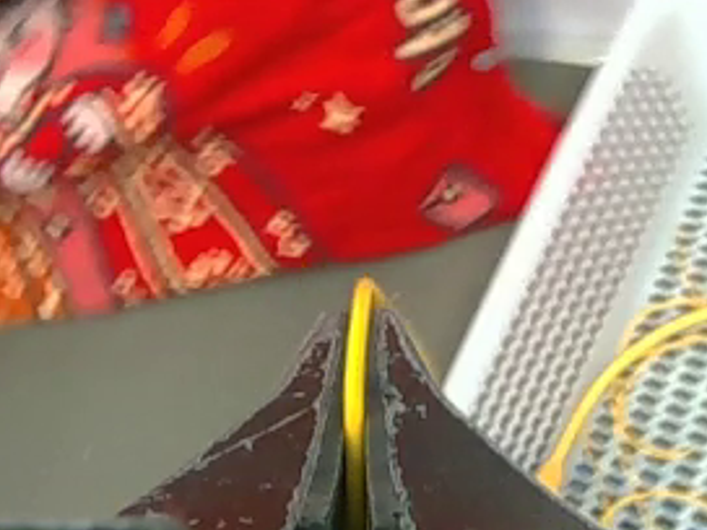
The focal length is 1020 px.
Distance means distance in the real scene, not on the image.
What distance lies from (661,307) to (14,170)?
365mm

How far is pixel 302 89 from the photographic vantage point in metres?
0.542

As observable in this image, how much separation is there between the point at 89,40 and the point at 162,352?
0.699 feet

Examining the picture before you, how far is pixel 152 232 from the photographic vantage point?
2.045ft

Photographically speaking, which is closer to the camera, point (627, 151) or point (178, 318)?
point (627, 151)

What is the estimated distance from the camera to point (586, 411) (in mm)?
550

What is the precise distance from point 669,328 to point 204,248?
27.7cm

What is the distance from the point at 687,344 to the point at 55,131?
14.08 inches

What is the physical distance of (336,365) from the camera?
11.8 cm

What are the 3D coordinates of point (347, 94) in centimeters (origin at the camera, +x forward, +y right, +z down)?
(54.8, -0.3, -9.3)

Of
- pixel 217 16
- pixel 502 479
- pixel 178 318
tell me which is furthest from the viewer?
pixel 178 318

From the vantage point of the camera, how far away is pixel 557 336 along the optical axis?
21.14 inches

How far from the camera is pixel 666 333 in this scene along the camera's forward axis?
1.824 ft

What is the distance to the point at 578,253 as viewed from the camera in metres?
0.535

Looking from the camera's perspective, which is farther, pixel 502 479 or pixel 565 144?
pixel 565 144

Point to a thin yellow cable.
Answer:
(357,310)

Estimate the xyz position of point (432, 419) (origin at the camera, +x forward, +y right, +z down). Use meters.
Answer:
(0.100, 0.008, 0.015)

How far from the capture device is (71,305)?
26.32 inches
